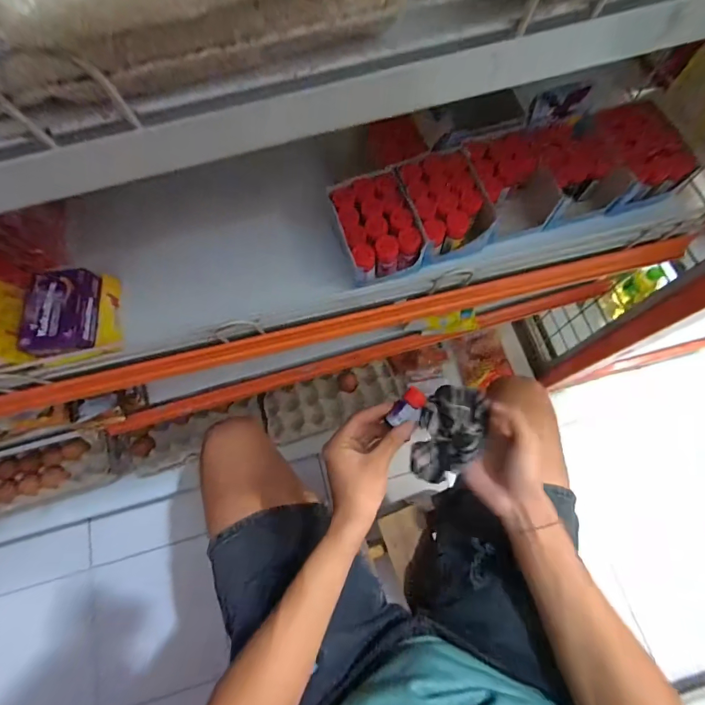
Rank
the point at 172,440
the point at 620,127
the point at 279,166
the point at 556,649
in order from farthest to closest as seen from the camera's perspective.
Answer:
the point at 172,440 > the point at 279,166 > the point at 620,127 > the point at 556,649

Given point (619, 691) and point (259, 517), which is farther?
point (259, 517)

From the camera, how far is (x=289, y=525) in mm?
475

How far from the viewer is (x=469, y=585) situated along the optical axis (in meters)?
0.416

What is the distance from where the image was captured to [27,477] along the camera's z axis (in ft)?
2.539

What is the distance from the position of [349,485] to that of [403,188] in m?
0.322

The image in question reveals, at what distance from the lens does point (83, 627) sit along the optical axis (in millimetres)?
853

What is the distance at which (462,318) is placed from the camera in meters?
0.576

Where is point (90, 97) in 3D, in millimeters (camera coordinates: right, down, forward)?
(-113, -110, 159)

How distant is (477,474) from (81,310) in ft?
1.519

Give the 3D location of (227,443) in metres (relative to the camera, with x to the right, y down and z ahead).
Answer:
(-0.187, 0.137, 0.550)

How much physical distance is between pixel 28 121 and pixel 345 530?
385 mm

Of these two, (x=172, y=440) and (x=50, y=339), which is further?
(x=172, y=440)

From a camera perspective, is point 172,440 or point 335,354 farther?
point 172,440

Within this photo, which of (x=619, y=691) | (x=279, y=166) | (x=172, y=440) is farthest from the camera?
(x=172, y=440)

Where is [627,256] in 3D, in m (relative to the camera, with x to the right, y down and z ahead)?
(0.325, -0.113, 0.435)

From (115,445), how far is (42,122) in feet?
2.657

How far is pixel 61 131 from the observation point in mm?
170

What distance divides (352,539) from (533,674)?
0.720 ft

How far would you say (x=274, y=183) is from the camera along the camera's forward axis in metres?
0.548

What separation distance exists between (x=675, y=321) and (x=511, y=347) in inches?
16.50

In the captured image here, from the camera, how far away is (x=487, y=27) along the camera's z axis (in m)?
0.179

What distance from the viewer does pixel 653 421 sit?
1.123 meters
